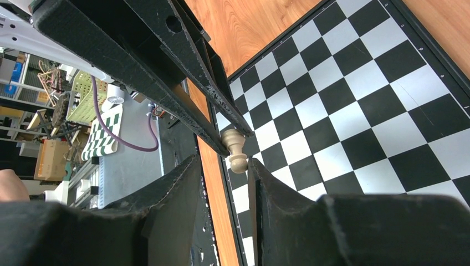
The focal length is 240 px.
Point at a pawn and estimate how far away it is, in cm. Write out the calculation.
Position in the image: (232, 137)
Edge pixels: (230, 129), (243, 171)
Apparent size = sqrt((243 - 230)**2 + (171 - 129)**2) = 44 px
Actual size ~ 2.8 cm
Distance = focal length * actual size / apparent size = 240 * 2.8 / 44 = 15.3 cm
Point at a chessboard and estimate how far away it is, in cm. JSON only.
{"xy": [353, 102], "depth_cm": 27.3}
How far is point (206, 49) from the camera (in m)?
0.182
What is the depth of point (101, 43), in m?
0.122
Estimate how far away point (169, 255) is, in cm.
7.7
